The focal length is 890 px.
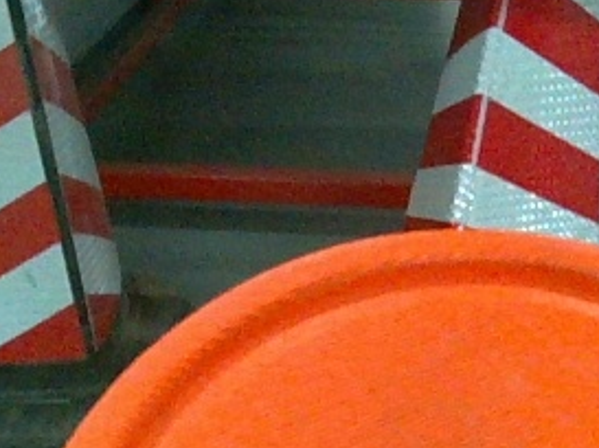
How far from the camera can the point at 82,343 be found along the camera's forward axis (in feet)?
3.068

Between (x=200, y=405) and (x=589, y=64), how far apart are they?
0.863m

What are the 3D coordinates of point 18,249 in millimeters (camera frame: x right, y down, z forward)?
(-281, 27, 888)

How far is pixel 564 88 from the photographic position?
34.65 inches

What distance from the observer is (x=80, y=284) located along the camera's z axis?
0.917 metres

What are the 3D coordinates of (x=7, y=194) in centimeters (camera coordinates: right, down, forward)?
(-28.4, -2.7, 86.9)

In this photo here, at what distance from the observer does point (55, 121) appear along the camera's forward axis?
886 millimetres

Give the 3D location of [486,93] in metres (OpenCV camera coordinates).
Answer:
(0.181, -0.126, 0.876)

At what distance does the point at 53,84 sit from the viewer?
0.892 m

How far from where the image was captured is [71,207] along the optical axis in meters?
0.907

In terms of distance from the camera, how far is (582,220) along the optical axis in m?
0.924

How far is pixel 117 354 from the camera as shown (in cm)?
99.5

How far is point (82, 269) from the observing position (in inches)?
36.31
